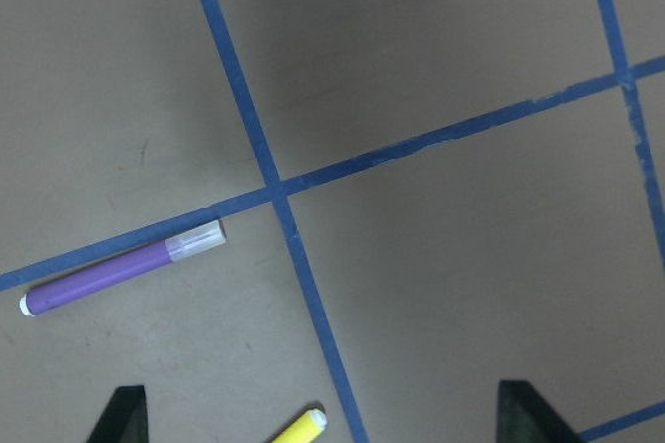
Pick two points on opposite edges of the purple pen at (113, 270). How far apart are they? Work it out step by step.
Real span ≈ 13.1 cm
Edges: (19, 307), (220, 230)
Span in pixels = √((220 - 19)² + (307 - 230)²) = 215 px
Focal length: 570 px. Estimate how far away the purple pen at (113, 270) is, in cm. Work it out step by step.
Distance = focal length × real span / span in pixels = 570 × 13.1 / 215 = 34.7 cm
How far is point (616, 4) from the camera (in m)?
0.360
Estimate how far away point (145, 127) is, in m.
0.342
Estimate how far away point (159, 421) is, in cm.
36.5
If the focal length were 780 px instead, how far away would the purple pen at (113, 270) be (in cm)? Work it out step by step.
Distance = focal length × real span / span in pixels = 780 × 13.1 / 215 = 47.5 cm
